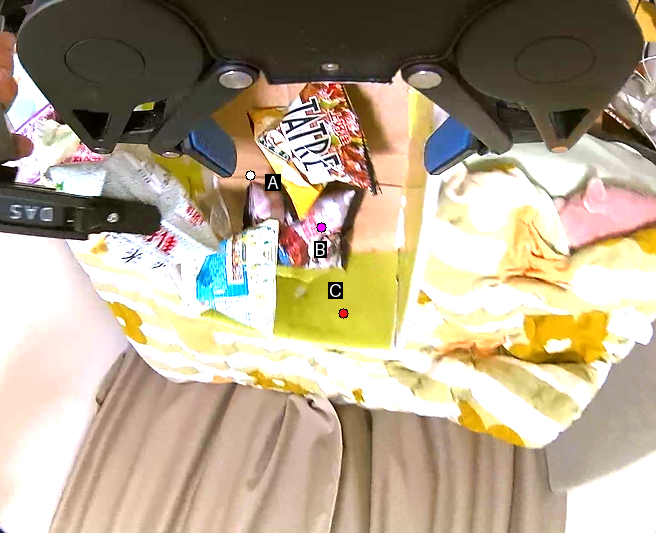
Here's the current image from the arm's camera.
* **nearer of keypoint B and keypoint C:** Keypoint B.
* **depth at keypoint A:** 345 millimeters.
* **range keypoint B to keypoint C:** 103 millimeters.
